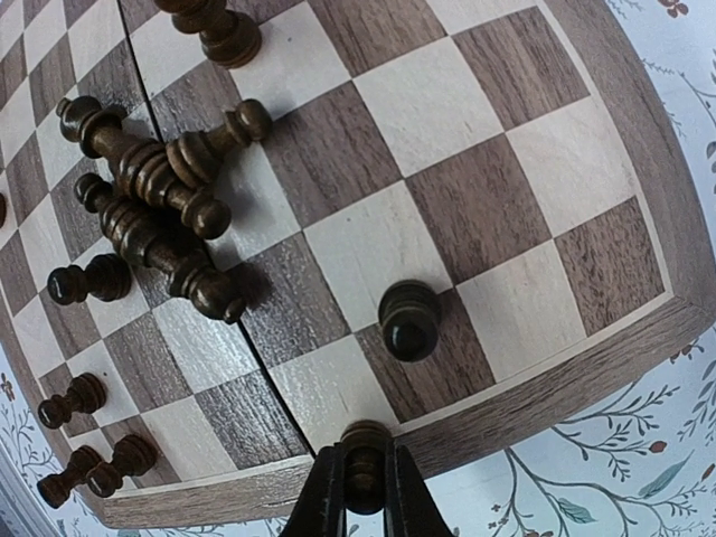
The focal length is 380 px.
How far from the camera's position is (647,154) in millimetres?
85

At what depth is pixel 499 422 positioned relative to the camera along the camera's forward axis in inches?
3.91

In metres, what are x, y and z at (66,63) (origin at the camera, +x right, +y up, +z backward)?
(-0.116, 0.080, -0.105)

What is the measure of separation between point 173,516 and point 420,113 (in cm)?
17.4

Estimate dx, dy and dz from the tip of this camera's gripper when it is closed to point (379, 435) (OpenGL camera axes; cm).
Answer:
(0.4, 0.6, -0.3)

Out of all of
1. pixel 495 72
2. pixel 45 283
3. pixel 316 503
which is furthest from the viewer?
pixel 45 283

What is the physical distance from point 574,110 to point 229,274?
4.20 inches

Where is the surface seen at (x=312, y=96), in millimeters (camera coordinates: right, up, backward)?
(-13, 45, -95)

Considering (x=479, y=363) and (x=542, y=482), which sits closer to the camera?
(x=479, y=363)

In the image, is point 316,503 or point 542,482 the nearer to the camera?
point 316,503

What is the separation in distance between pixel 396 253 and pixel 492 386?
46 mm

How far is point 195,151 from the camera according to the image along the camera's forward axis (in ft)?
0.284

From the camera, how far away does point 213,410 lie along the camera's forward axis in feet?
0.364

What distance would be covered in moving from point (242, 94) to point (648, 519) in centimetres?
24.8

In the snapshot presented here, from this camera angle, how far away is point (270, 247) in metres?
0.101

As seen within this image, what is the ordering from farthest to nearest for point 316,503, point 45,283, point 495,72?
point 45,283, point 495,72, point 316,503

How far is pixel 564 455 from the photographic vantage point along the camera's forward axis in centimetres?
12.3

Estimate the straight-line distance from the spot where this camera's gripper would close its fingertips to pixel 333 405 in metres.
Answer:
0.019

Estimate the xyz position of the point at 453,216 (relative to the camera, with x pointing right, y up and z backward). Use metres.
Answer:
(0.024, 0.012, -0.094)

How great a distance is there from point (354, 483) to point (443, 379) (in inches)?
1.50

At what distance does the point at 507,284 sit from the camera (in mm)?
95

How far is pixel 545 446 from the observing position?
4.88 inches

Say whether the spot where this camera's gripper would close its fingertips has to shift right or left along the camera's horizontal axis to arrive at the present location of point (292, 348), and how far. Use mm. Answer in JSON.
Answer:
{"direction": "left", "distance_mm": 20}

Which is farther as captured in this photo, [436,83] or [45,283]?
[45,283]

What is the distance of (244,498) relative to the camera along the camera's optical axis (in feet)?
0.376

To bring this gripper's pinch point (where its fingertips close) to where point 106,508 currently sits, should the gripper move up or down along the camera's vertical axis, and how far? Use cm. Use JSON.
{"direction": "down", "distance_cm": 6.5}

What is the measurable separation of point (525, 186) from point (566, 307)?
3.5 cm
